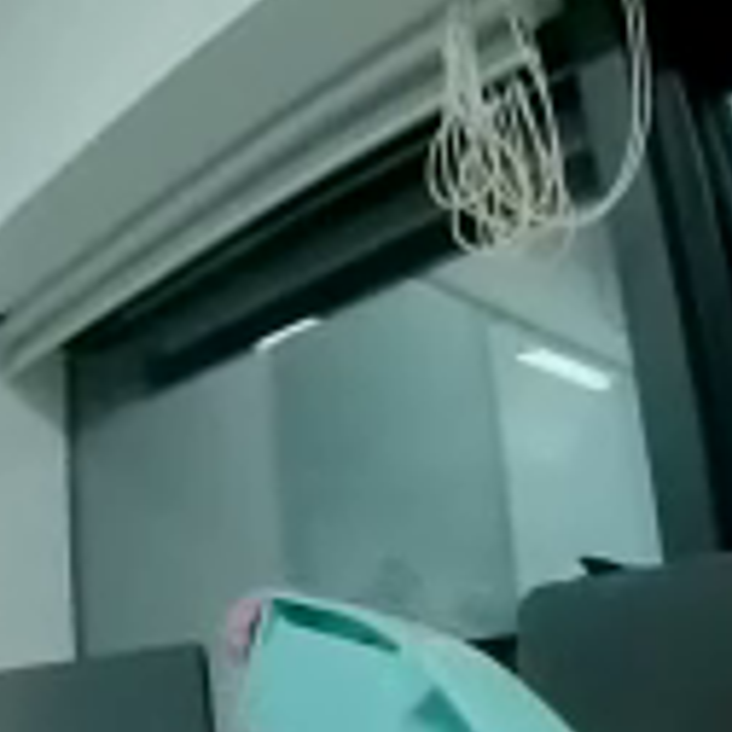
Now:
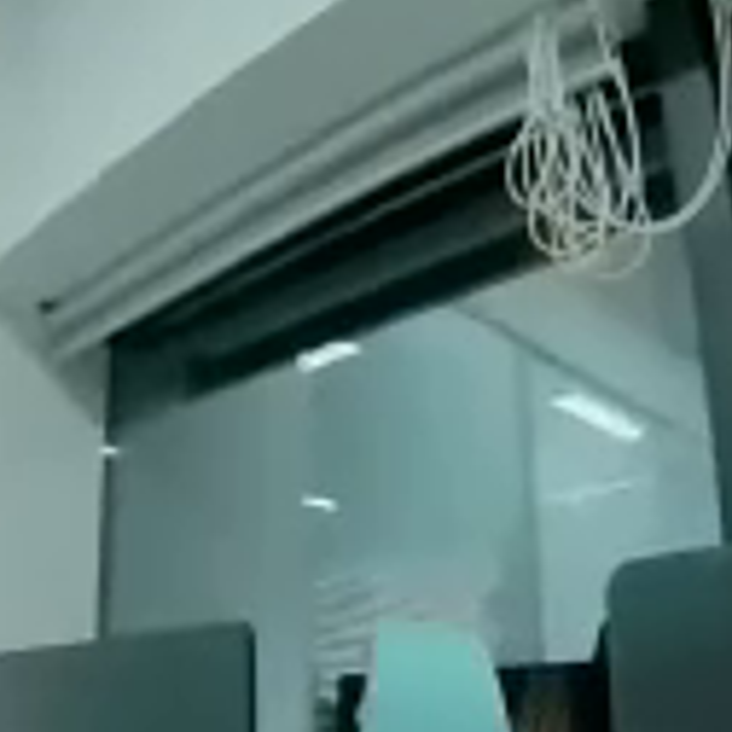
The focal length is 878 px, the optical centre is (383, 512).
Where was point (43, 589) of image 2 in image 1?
[17, 594]
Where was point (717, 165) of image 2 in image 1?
[636, 151]
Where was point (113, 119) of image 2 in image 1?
[45, 129]
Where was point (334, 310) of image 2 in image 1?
[286, 298]
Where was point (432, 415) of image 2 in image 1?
[397, 384]
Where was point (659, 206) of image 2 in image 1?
[582, 193]
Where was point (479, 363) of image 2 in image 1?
[439, 329]
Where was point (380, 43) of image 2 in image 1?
[300, 41]
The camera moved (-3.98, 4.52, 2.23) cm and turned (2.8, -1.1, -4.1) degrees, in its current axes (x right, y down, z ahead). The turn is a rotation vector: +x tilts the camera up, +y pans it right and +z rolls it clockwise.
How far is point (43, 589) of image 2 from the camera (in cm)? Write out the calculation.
Same point in image 1: (17, 594)
Lens distortion: too large to triangulate
Depth ≈ 171.3 cm
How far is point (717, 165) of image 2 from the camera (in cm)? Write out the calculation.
Same point in image 1: (636, 151)
Lens distortion: too large to triangulate
Depth ≈ 85.2 cm
